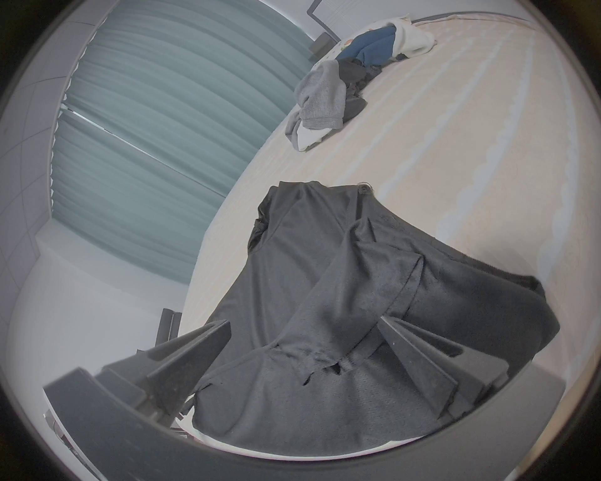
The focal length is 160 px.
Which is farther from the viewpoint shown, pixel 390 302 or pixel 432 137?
pixel 432 137

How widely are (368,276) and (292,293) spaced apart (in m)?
0.100

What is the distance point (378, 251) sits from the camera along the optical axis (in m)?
0.139

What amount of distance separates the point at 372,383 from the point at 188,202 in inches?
74.68

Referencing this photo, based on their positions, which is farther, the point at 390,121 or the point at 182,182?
the point at 182,182

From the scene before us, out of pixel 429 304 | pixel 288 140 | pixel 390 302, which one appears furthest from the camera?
pixel 288 140

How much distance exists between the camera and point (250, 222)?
0.446 metres

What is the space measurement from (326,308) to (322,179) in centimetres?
20.4

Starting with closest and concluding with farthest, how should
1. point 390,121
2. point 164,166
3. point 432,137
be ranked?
1. point 432,137
2. point 390,121
3. point 164,166

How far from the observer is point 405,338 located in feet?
0.199

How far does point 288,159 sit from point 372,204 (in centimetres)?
36.4

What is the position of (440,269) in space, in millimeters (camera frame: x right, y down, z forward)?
(102, 20, 94)

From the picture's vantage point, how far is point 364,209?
0.168 meters

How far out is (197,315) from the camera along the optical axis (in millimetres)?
535

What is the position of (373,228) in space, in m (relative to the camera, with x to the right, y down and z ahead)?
(0.073, -0.012, 0.153)

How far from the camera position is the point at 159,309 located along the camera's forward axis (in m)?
1.606

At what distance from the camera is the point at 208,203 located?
60.55 inches

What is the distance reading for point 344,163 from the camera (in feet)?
0.767

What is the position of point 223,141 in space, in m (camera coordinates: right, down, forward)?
(-0.683, -0.889, 1.226)

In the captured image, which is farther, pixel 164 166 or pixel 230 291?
pixel 164 166

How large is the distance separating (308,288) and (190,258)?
226.0cm

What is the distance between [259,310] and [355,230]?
0.180 meters

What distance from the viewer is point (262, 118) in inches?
47.37
